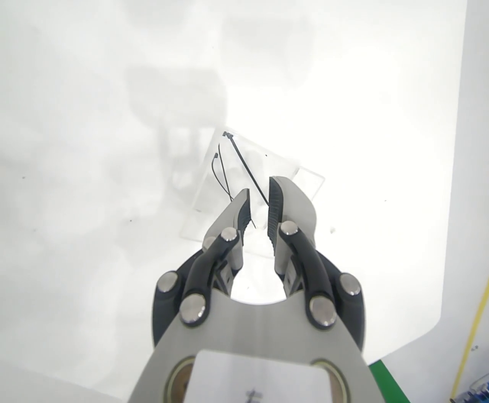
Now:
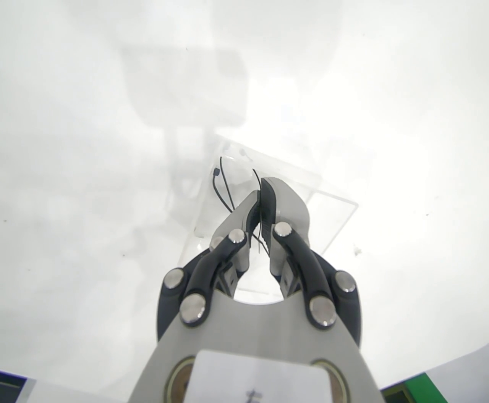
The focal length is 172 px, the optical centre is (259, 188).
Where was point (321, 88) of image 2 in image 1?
[300, 93]
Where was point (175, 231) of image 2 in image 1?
[176, 209]
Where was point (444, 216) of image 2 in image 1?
[395, 201]
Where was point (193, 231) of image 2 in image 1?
[192, 208]
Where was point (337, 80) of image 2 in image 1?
[311, 88]
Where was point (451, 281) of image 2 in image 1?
[405, 259]
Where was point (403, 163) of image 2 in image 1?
[362, 156]
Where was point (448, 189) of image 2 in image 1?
[396, 178]
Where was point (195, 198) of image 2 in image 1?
[196, 178]
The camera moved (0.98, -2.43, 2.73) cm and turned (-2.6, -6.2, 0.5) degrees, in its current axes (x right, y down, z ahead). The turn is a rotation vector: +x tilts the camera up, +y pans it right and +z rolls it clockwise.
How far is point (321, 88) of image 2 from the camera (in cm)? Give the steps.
In image 1: (300, 93)
Lens distortion: small
Without the rotation = (300, 93) rotated by (2.6, 6.2, -0.5) degrees = (321, 79)
Shift in y = 79 - 88 = -9 px, too small to triangulate
Estimated depth ≈ 11.5 cm
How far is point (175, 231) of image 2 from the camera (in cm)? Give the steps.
In image 1: (176, 209)
Lens distortion: small
Without the rotation = (176, 209) rotated by (2.6, 6.2, -0.5) degrees = (198, 201)
Shift in y = 201 - 231 = -30 px
Pixels from centre = 201 - 188 = 13 px
Depth = (focal length · move down - pixels from centre · move ahead) / shift = (172 · (-2.43) - 13 · 2.73) / (-30) = (-417.96 - 35.49) / (-30) = -453.45 / (-30) = 15.1 cm
